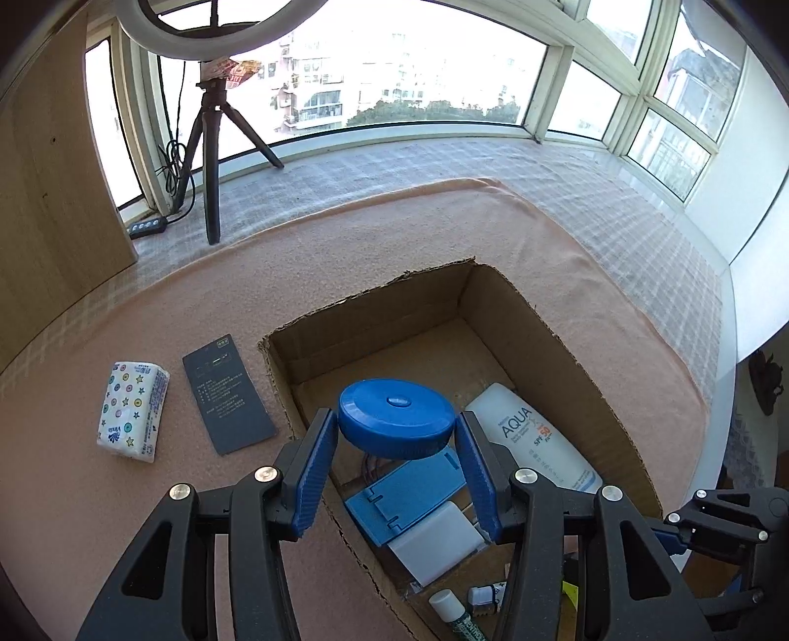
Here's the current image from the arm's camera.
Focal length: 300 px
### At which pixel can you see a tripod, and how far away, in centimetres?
column 210, row 143, 24.0 cm

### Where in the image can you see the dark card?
column 228, row 395

